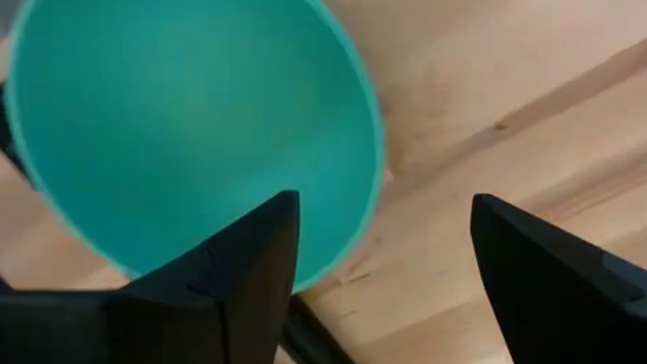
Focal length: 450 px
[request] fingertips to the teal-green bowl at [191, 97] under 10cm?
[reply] No
